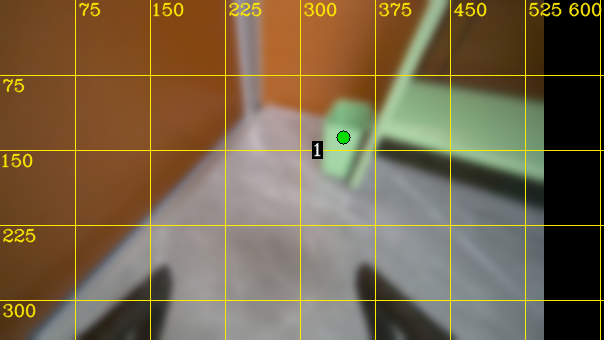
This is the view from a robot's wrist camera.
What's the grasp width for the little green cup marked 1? 56 mm
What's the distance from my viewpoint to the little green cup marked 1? 289 mm
